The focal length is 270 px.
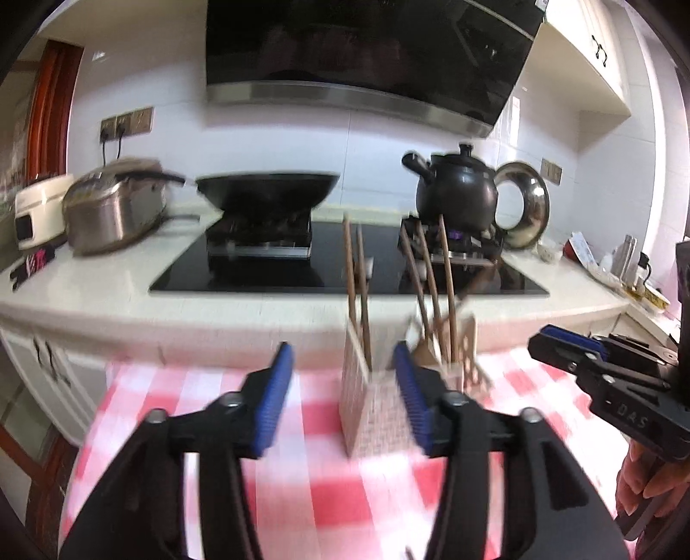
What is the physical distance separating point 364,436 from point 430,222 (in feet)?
1.655

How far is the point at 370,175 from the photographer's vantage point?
2.692 ft

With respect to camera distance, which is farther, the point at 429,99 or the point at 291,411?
the point at 429,99

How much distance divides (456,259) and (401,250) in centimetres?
13.2

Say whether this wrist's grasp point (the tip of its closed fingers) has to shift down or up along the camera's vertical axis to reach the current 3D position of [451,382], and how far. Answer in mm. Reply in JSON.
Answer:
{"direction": "down", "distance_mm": 48}

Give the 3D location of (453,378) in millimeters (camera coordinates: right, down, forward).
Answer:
(90, 77, 196)

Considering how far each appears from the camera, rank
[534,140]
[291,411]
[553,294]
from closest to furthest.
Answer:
[291,411] < [553,294] < [534,140]

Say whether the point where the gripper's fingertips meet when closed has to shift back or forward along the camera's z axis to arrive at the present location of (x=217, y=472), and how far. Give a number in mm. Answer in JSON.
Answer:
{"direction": "back", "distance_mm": 80}

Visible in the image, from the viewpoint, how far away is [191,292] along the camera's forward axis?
1.143 ft

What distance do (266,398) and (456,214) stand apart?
575 millimetres

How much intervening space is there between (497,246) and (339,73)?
61.0 cm

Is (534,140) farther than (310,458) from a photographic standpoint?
Yes

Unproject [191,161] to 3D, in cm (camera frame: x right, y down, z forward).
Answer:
(-49.2, -39.3, 69.0)

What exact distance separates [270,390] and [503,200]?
931 millimetres

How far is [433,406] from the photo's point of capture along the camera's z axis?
8.1 cm

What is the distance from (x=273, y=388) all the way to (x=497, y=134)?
1.138 m

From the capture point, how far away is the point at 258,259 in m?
0.469

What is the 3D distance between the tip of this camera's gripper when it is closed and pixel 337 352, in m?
0.228

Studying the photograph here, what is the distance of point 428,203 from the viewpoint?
0.573 m

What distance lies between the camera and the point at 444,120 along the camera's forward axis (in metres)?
0.688

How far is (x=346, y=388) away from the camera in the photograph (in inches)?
10.18

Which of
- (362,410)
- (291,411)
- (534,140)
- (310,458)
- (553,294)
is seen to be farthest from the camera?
(534,140)

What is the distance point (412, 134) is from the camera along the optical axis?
77.3cm

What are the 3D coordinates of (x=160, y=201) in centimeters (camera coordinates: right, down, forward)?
(-51.0, -22.8, 58.6)

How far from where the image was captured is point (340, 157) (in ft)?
2.555

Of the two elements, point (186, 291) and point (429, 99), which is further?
point (429, 99)

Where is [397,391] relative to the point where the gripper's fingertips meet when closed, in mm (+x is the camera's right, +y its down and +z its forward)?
(42, 49, 62)
